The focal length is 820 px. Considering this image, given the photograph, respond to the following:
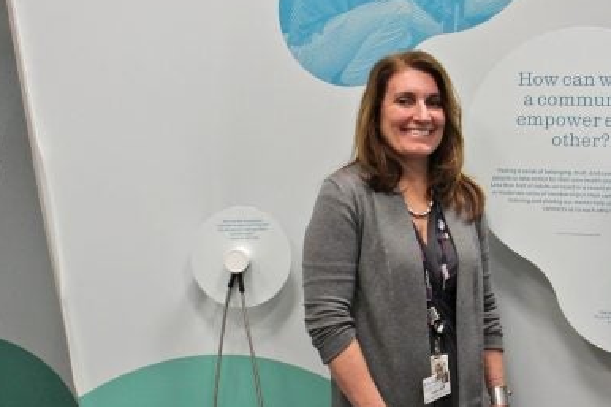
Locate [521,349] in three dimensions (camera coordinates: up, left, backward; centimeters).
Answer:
(-33, -48, -178)

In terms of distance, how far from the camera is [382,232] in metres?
1.50

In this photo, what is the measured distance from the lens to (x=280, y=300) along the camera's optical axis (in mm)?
1894

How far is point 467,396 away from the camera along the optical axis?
5.05 ft

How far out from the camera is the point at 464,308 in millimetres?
1533

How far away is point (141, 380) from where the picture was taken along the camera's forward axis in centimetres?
193

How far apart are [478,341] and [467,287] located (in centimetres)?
11

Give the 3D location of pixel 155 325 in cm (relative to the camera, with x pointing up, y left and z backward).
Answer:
(-28, 34, -192)

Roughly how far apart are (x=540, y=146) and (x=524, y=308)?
36 centimetres

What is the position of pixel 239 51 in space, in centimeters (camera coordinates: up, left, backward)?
(34, 14, -188)

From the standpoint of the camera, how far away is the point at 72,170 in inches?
75.6

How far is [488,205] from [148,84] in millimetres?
805

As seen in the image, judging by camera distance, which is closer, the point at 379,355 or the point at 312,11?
the point at 379,355

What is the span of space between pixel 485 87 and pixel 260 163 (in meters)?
0.53

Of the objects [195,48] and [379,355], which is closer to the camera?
[379,355]

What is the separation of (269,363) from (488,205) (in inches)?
24.5

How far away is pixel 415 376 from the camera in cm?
150

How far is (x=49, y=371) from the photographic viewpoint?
11.7ft

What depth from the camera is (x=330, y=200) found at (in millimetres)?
1513

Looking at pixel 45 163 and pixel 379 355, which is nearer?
pixel 379 355

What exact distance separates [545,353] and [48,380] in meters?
2.45
